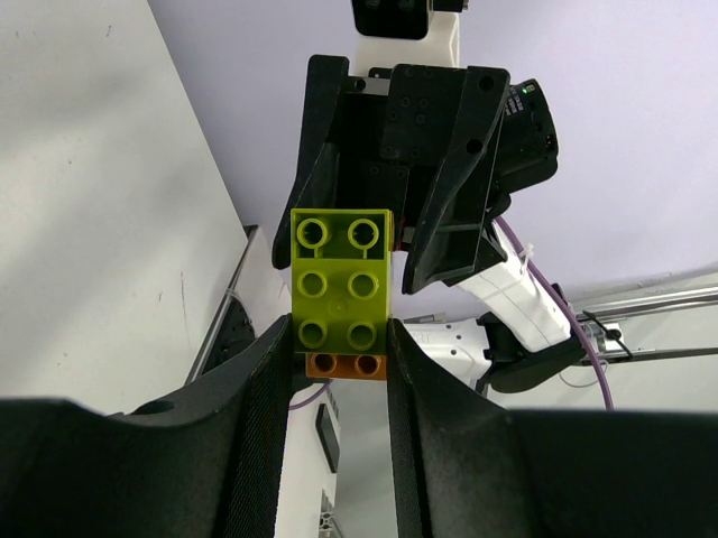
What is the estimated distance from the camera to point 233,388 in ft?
0.281

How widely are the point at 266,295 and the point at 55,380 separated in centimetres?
45.9

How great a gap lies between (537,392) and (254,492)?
1.156 m

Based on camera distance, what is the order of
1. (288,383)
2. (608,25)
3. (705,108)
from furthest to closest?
(705,108) > (608,25) > (288,383)

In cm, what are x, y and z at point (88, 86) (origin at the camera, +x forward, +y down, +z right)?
(40.9, -17.5, -25.4)

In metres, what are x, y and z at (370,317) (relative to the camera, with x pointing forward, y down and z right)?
(0.141, 0.015, 0.004)

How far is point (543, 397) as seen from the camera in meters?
1.117

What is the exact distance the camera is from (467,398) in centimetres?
8.2

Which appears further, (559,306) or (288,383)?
(559,306)

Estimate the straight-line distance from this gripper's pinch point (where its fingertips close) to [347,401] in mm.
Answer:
1086

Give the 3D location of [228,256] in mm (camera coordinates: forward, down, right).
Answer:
(657, -23, -193)

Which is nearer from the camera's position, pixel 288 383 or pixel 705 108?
pixel 288 383

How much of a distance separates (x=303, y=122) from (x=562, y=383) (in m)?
1.074

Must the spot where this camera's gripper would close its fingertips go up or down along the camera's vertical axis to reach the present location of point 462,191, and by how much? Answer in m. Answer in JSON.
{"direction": "up", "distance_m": 0.058}

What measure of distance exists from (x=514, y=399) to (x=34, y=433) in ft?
3.971

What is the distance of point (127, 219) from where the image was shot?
434mm

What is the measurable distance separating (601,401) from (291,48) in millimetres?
1087

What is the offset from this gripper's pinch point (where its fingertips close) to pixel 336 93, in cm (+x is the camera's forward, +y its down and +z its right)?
(7.0, -10.7, -0.5)

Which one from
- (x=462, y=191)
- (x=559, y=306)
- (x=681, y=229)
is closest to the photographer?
(x=462, y=191)

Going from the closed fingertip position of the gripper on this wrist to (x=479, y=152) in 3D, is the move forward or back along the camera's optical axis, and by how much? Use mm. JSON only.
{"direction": "forward", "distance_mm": 50}

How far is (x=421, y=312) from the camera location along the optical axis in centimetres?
93.4

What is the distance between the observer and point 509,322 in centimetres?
47.3

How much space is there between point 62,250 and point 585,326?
0.785 metres

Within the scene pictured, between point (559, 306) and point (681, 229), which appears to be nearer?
point (559, 306)

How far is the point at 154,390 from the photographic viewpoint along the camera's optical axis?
1.407ft

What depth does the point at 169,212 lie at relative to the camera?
0.516 meters

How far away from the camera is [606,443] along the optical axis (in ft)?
0.107
